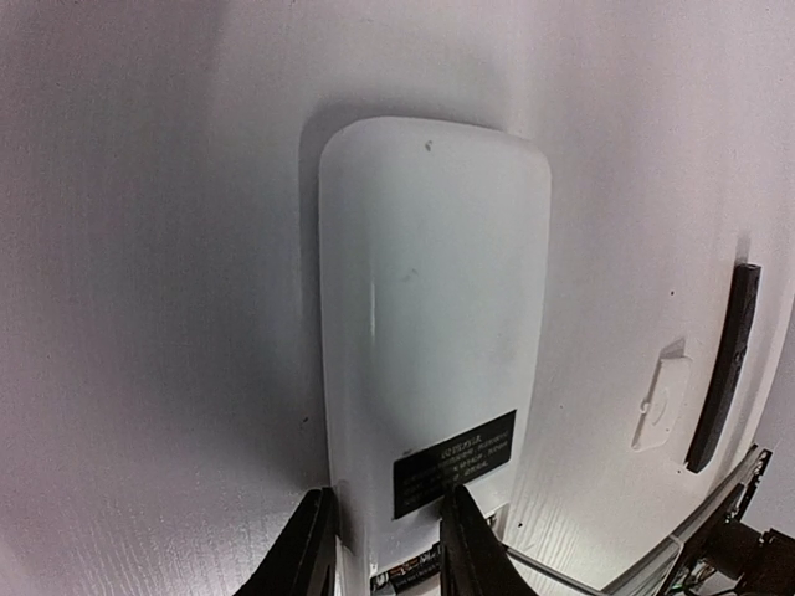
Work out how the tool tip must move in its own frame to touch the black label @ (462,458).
Right 1.8 cm; up 1.3 cm; forward 0.5 cm.

